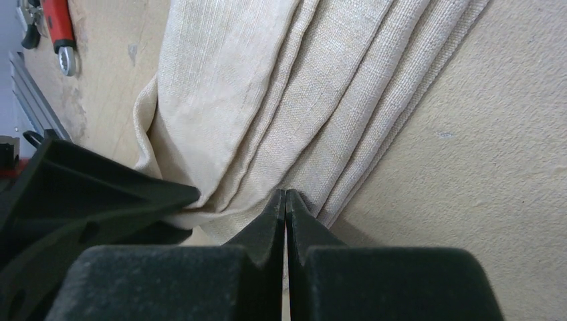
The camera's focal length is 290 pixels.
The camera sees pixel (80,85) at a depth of 32.7cm.
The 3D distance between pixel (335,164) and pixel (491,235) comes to 6.3cm.
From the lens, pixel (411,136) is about 11.2cm away.
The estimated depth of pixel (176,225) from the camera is 18.4cm.
